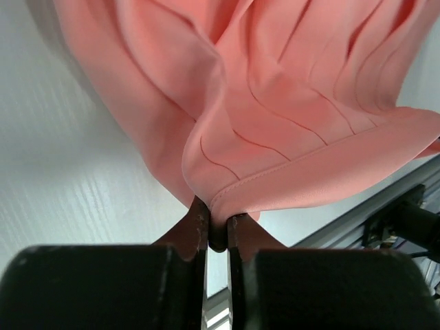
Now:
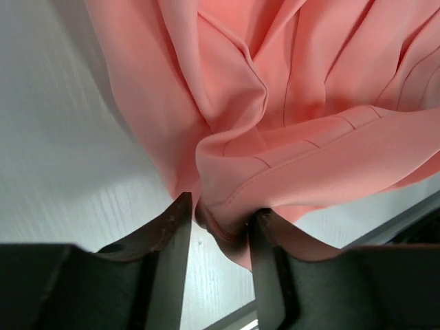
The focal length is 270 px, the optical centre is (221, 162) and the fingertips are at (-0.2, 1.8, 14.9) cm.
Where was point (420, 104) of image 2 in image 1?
[376, 95]
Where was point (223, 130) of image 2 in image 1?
[196, 116]
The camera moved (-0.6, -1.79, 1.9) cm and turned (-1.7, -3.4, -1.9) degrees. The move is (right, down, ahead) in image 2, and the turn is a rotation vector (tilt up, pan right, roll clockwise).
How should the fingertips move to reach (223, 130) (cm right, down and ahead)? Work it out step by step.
Same point in image 1: (196, 116)
Lens distortion: small
Corrected for the turn = (196, 116) rotated by (1.7, 3.4, 1.9) degrees = (214, 107)
Parallax in y = 107 - 130 = -23 px
Pixels from centre = 107 - 162 = -55 px
Depth = (focal length * move down - pixels from centre * move ahead) / parallax = (270 * (-1.79) - (-55) * 1.9) / (-23) = (-483.3 - (-104.5)) / (-23) = -378.8 / (-23) = 16.5 cm
Right of the camera = (x - centre x) * depth / focal length = (223 - 221) * 16.5 / 270 = 0.1 cm
Down from the camera = (y - centre y) * depth / focal length = (130 - 162) * 16.5 / 270 = -2.0 cm
From the fingertips = (right, down, depth) - fingertips = (0.1, -2.0, 16.5) - (-0.2, 1.8, 14.9) = (0.3, -3.8, 1.6) cm
Between the fingers? no
